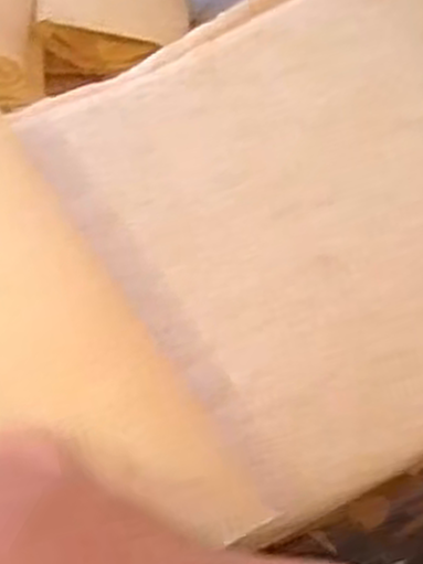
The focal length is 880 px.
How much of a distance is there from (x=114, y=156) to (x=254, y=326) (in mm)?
127

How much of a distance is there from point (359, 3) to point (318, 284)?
0.647 ft

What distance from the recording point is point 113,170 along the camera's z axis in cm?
48.2

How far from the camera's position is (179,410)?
38.5 centimetres

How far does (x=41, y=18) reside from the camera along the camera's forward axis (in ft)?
1.888

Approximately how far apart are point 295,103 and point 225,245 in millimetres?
106

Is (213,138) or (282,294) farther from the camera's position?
(213,138)

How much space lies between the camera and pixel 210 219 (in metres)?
0.470

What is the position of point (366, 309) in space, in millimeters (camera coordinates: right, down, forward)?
(75, 15, 445)

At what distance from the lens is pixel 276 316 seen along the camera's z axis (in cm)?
44.0

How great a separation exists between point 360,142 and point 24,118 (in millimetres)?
184

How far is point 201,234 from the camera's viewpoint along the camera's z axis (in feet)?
1.523

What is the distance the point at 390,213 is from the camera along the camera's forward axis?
0.478 m

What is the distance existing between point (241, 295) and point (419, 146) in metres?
0.136

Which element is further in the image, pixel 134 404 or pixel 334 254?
pixel 334 254

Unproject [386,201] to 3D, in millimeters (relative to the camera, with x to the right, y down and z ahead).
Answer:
(90, -41, 482)

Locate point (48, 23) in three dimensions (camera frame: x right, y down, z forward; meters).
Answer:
(-0.103, -0.161, 0.571)

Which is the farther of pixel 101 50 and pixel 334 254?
pixel 101 50

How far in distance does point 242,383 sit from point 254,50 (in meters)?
0.219

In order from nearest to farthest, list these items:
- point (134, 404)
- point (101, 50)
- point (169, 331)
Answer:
point (134, 404), point (169, 331), point (101, 50)

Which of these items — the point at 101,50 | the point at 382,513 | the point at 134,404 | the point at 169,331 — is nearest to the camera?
the point at 134,404

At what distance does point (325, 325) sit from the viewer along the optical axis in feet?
1.438

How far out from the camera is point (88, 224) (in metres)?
0.462
